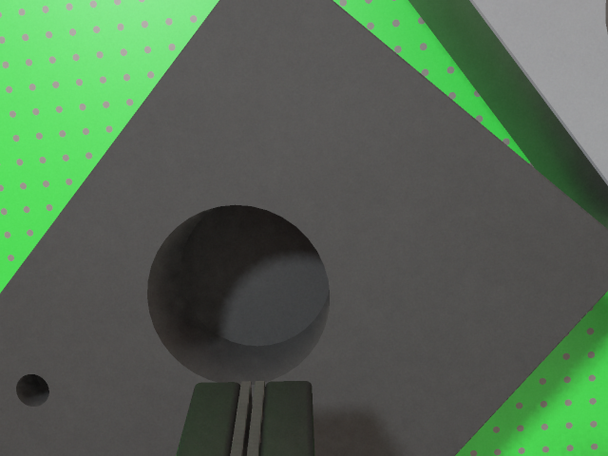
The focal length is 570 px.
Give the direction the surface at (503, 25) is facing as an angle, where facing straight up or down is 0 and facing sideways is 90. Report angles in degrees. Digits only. 0
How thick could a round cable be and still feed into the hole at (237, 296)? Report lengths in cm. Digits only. 4.9
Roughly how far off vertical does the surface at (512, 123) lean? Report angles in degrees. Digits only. 0
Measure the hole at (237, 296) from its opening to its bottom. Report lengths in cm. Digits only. 3.3
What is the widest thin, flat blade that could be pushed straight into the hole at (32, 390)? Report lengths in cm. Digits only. 0.9
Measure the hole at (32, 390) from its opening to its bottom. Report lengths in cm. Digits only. 1.1
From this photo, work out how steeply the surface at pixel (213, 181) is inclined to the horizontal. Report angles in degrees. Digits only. 0
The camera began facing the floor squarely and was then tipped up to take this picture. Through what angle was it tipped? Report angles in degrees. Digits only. 7
